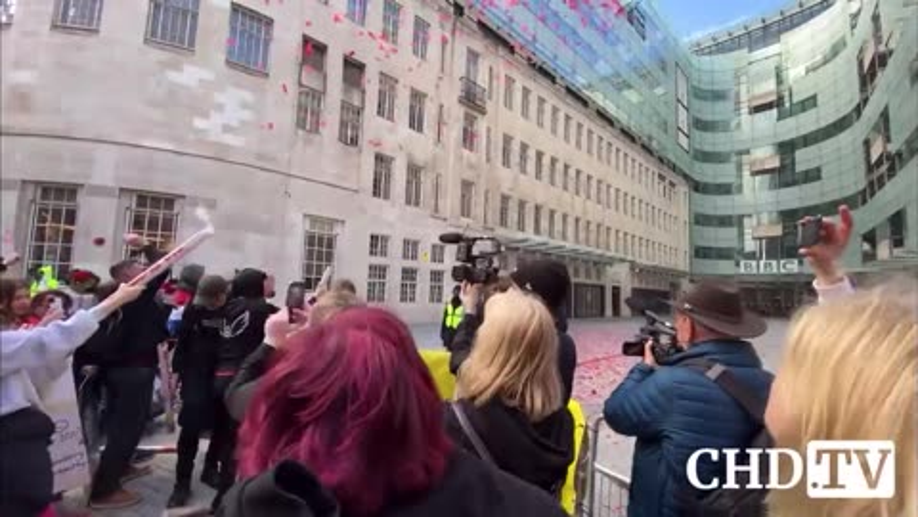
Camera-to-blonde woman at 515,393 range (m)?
2.2 m
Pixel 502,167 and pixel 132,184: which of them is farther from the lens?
pixel 502,167
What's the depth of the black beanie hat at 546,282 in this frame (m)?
3.1 m
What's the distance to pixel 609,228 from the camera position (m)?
4.1 m
